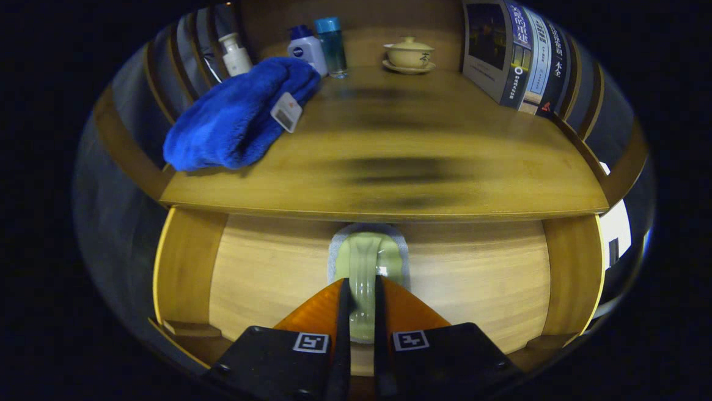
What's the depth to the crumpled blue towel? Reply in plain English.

Relative to the camera, the crumpled blue towel sits at a depth of 13 centimetres.

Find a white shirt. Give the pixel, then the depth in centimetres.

This image doesn't seem to have a white shirt in it.

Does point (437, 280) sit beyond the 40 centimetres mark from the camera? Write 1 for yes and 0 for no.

0

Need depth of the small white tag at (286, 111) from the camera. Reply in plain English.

In camera coordinates, the small white tag at (286, 111) has a depth of 18 centimetres.

